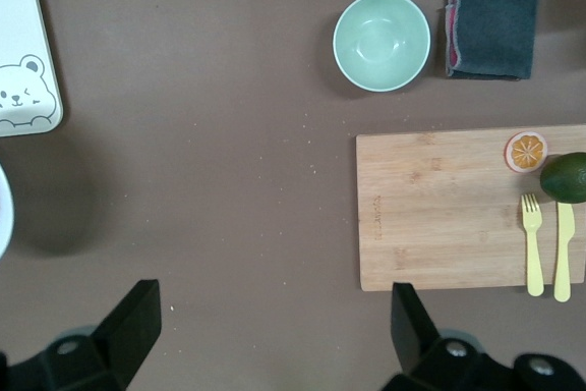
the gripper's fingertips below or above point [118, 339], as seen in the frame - Above
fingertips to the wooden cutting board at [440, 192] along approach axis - 392 mm
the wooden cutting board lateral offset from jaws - Right 206 mm
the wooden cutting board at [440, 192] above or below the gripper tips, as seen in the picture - Above
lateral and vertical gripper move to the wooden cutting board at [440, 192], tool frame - Right 206 mm; down 50 mm
